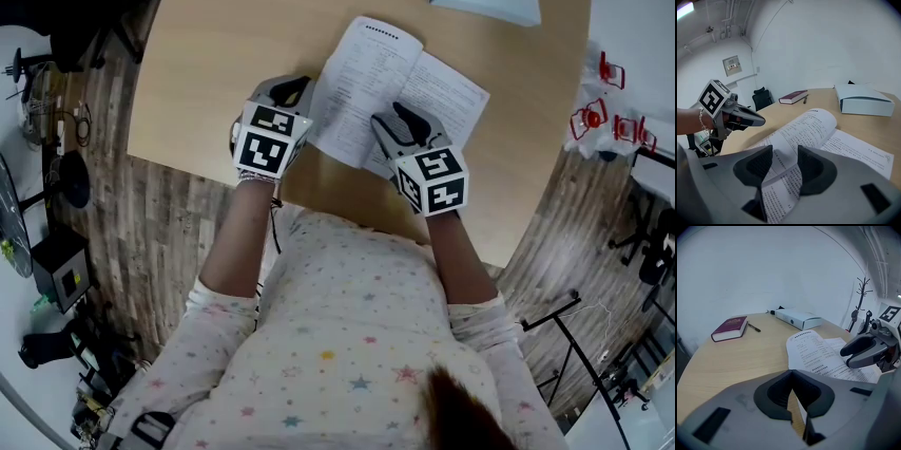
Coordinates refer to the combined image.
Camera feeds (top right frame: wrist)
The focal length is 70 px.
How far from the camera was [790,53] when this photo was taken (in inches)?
29.48

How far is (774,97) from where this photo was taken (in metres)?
1.724

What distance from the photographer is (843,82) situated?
50.8cm

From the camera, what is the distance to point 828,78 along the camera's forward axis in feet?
1.992

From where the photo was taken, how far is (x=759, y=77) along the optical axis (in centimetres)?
176.8

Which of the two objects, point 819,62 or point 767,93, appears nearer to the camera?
point 819,62

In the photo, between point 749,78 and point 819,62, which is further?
point 749,78

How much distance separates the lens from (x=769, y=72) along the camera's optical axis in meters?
1.333

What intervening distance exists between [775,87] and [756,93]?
2.297ft

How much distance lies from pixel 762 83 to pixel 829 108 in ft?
6.838

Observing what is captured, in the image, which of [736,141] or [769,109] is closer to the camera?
[736,141]

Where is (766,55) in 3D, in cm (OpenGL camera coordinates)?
(-47.2, 120.9, -110.6)

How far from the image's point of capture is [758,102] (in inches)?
66.22

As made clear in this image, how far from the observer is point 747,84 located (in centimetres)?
163.9

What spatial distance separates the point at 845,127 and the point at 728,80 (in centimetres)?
228.0

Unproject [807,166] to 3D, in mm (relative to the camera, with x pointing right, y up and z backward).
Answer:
(22, -65, -64)

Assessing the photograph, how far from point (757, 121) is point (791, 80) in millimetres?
998

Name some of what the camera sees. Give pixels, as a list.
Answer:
- lifted page (796,127)
